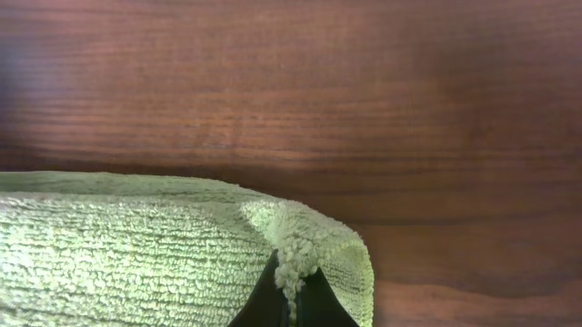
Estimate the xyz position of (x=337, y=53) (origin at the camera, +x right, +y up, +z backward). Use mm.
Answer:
(32, 70, -188)

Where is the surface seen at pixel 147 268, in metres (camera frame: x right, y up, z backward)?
(-0.069, -0.052, -0.144)

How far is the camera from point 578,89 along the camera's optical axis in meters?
0.164

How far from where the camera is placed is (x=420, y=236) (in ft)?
0.510

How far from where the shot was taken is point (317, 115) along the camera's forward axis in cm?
17.9

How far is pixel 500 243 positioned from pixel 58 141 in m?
0.274

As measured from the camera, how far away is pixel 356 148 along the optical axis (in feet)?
0.562

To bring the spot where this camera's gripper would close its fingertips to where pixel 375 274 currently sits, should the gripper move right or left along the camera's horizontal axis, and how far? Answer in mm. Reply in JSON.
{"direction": "right", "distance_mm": 46}

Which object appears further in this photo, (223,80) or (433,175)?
(223,80)

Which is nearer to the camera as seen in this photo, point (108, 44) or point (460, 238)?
point (460, 238)

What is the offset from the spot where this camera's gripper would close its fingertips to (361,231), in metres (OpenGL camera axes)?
(0.040, -0.003, -0.065)

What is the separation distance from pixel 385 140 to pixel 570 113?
0.102 m

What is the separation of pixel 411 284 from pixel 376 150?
0.073 metres

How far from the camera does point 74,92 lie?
20.6cm

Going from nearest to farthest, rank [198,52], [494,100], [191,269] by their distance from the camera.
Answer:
[191,269] < [494,100] < [198,52]

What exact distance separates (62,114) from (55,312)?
0.127 metres

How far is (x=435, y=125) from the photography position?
0.169 m

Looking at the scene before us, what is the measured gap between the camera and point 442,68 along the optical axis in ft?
0.582

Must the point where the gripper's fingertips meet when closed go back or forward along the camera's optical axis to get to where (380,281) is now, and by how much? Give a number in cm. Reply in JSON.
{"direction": "forward", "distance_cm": 5.8}

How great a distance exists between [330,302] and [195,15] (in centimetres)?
21.4

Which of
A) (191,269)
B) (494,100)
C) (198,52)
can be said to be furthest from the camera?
(198,52)

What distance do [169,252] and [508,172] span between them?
0.182 meters

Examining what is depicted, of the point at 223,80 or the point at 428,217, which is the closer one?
the point at 428,217

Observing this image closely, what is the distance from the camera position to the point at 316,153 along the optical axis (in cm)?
17.3

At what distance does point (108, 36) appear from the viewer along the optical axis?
21.5 centimetres

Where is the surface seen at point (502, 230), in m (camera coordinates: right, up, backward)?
(0.111, -0.035, -0.151)

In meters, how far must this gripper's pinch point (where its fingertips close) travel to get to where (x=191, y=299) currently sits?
0.075
